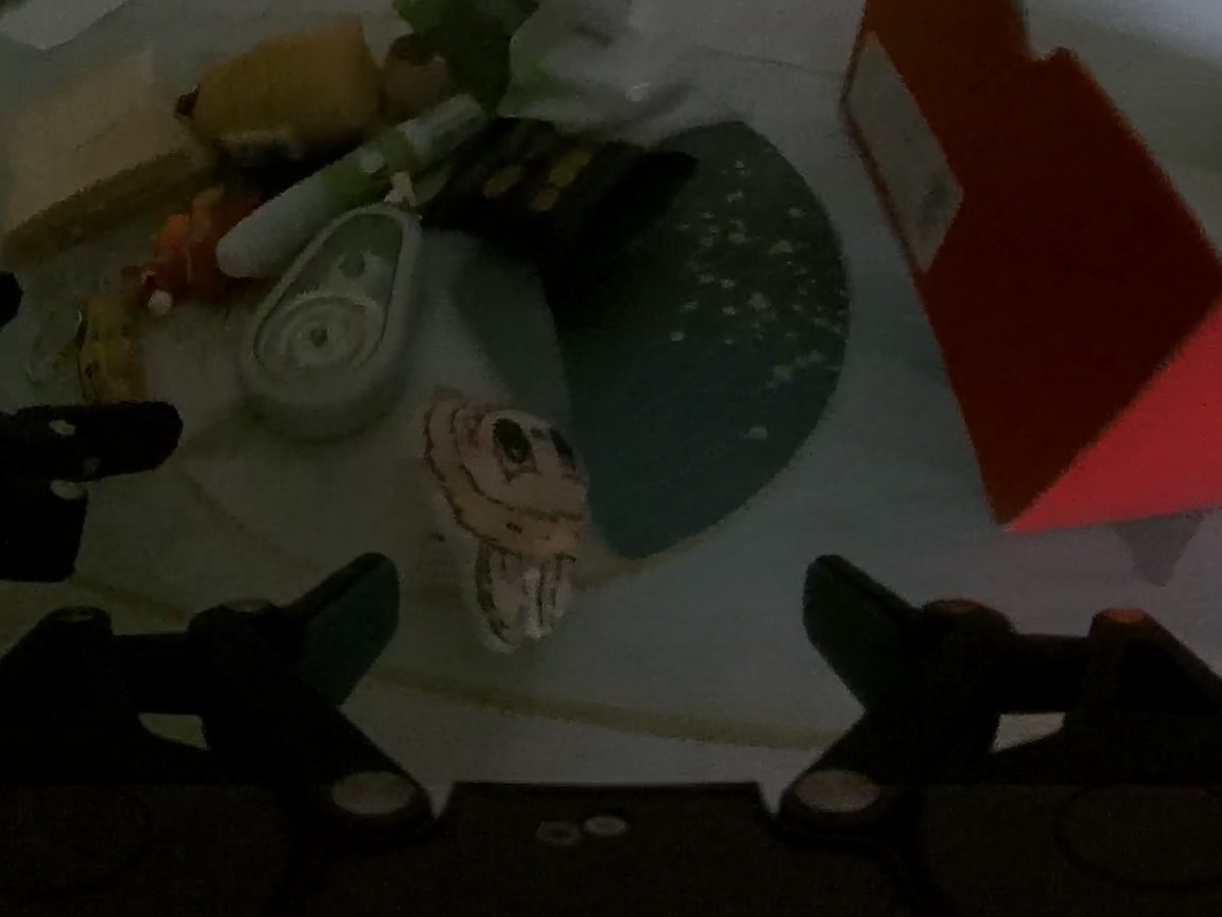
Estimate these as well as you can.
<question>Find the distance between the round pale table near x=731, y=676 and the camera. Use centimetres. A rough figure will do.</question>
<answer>I'd say 18 centimetres.</answer>
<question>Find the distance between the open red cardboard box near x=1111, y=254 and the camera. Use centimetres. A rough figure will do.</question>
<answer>I'd say 16 centimetres.</answer>
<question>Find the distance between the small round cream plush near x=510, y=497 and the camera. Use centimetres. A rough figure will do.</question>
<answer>I'd say 17 centimetres.</answer>
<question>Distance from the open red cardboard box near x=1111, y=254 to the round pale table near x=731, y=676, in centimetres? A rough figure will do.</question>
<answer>Close to 14 centimetres.</answer>
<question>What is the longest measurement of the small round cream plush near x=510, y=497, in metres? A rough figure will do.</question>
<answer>Probably 0.05 metres.</answer>
